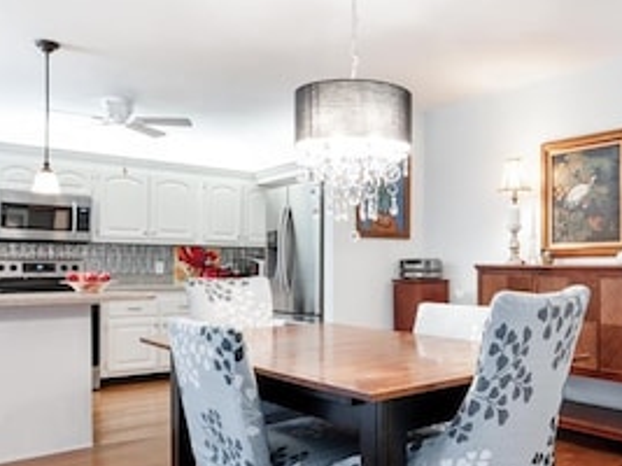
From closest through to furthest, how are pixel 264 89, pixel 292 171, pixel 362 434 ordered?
pixel 362 434, pixel 264 89, pixel 292 171

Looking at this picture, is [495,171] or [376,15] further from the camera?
[495,171]

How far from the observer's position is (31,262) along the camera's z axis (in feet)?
20.1

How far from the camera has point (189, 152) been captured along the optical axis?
6.68m

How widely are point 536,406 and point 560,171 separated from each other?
9.04ft

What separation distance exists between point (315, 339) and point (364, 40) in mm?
1788

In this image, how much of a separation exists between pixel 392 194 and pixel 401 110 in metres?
2.54

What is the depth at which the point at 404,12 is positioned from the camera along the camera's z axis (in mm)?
3130

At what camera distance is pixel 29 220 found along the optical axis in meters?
5.85

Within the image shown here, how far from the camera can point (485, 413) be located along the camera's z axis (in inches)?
57.2

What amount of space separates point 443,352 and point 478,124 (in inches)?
113

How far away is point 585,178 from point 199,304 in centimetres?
247

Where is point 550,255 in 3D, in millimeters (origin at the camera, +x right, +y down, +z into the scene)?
(1613, 147, 3883)

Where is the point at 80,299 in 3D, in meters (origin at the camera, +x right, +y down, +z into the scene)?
(-1.25, 0.39, 3.67)

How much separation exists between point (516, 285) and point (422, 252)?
1.38 m

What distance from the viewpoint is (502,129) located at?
4343mm

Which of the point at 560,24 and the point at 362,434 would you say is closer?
the point at 362,434

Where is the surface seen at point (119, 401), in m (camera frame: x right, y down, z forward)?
(-1.45, 1.35, 5.02)

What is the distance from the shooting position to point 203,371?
179 centimetres

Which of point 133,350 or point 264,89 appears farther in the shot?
point 133,350

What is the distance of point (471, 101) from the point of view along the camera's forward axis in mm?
4593

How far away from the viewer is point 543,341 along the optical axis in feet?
4.80

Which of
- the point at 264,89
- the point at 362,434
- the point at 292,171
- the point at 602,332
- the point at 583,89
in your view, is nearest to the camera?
the point at 362,434
